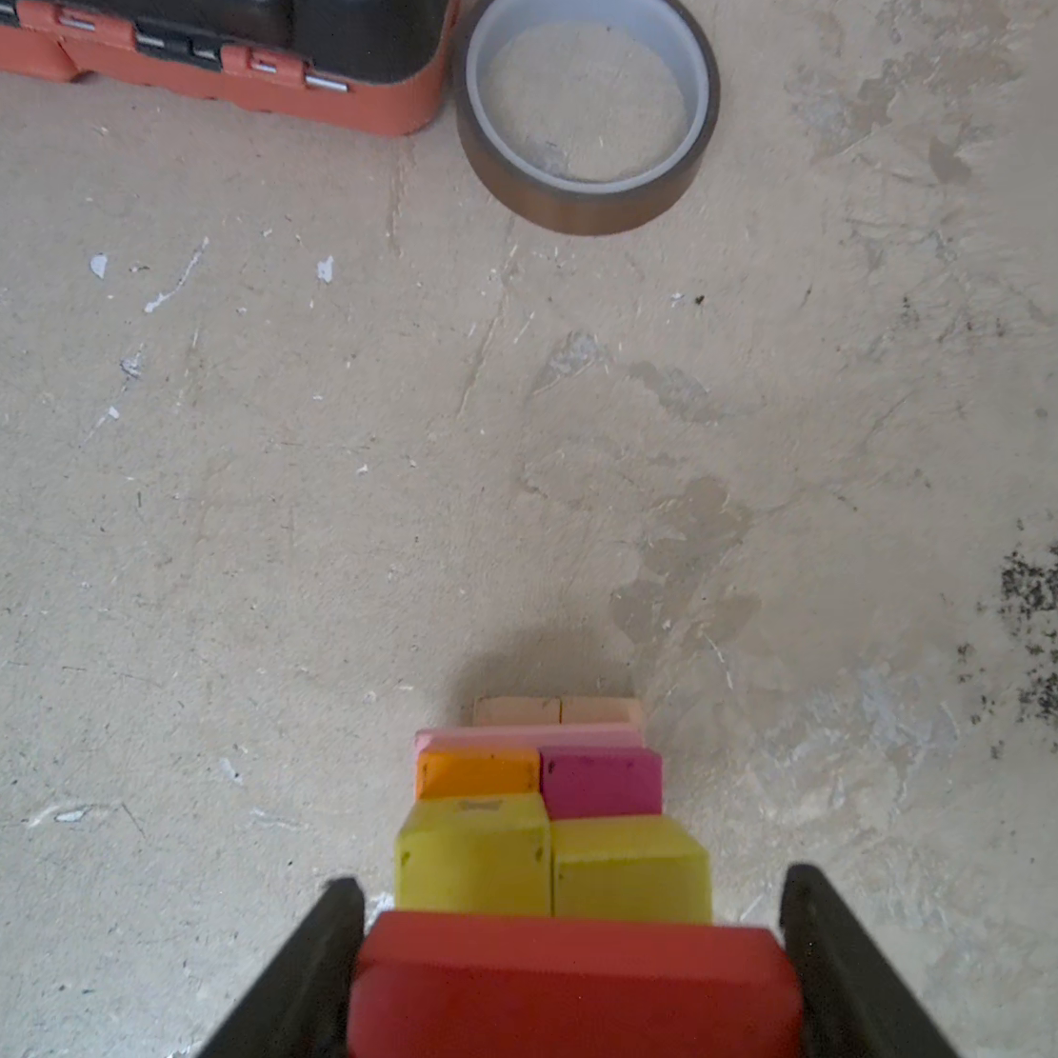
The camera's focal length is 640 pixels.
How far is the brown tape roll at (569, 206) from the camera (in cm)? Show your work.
Real size ≈ 9.0 cm
Opposite edges: (457, 108), (718, 108)
Apparent size = 718 − 457 = 261 px
Distance = focal length × real size ÷ apparent size = 640 × 9.0 ÷ 261 = 22.1 cm
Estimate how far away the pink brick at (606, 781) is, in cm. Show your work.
Real size ≈ 2.9 cm
Opposite edges: (541, 781), (663, 781)
Apparent size = 663 − 541 = 122 px
Distance = focal length × real size ÷ apparent size = 640 × 2.9 ÷ 122 = 15.2 cm
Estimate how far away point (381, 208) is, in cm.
22.1
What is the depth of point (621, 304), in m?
0.224
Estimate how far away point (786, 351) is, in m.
0.226
